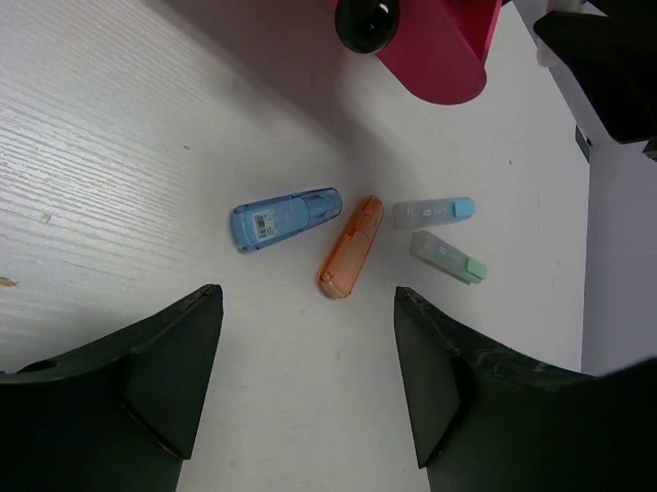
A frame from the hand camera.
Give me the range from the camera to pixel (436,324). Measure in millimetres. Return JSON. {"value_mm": 104}
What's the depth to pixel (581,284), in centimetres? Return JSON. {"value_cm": 74.8}
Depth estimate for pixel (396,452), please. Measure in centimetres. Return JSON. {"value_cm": 33.5}
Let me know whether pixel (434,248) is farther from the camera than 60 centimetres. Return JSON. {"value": false}
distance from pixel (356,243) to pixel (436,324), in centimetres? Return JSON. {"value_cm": 18.5}
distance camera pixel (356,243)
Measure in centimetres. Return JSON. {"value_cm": 28.7}
